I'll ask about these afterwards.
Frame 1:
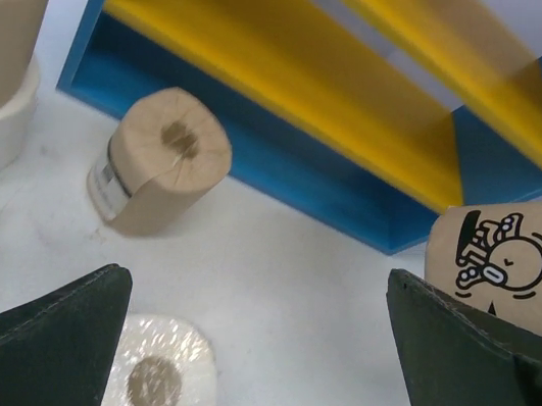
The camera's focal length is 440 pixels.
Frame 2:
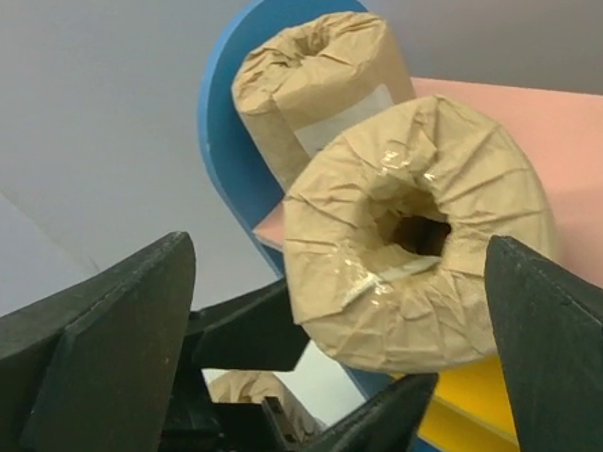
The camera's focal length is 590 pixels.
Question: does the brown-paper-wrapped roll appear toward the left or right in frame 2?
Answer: Right.

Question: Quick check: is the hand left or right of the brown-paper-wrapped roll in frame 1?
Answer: Right.

